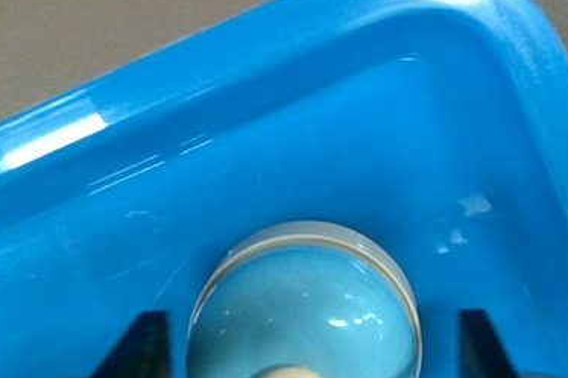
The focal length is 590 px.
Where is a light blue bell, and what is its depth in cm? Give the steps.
Position in the image: (318, 280)
Edges: (187, 349), (421, 349)
Size in pixels = 421 − 187 = 234 px
Real size ≈ 5.9 cm
Distance from the camera = focal length × real size ÷ size in pixels = 590 × 5.9 ÷ 234 = 14.9 cm
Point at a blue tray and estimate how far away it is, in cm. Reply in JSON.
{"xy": [545, 97], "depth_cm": 13.7}
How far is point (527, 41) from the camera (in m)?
0.136
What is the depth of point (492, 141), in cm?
16.0
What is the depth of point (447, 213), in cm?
16.9
